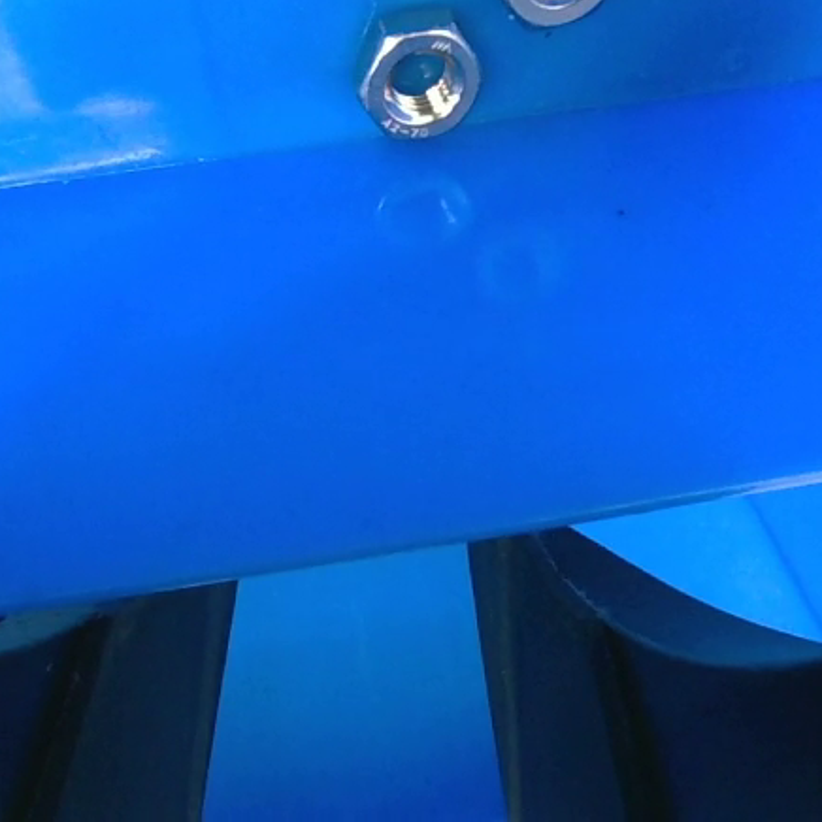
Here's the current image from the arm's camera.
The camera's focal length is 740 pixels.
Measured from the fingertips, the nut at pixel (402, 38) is 89 mm away.
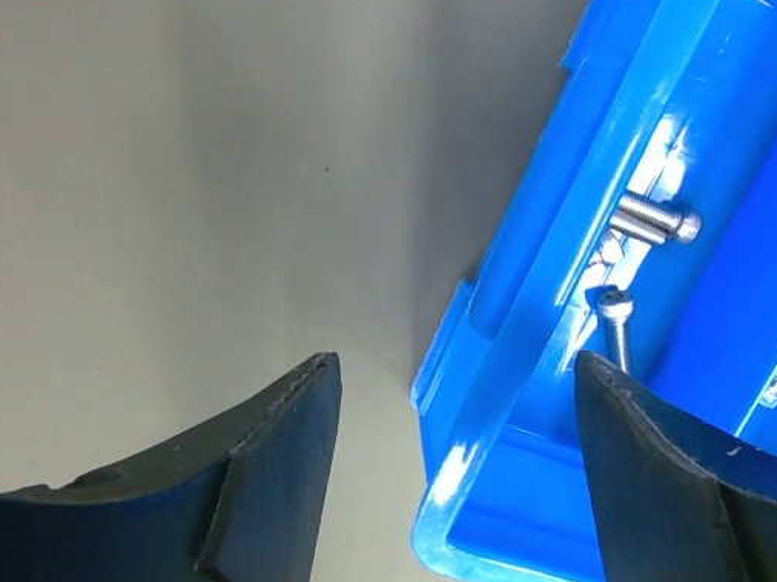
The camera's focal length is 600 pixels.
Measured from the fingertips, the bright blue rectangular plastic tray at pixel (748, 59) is 154 mm away.
